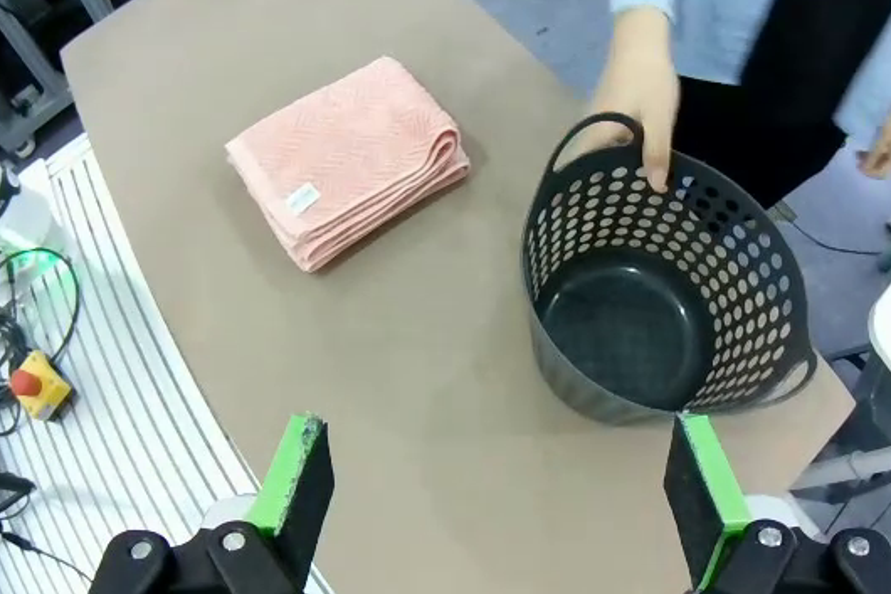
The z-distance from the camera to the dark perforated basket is 67.6 cm.
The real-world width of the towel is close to 24.1 cm.
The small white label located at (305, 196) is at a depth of 66.9 cm.
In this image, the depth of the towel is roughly 69.4 cm.
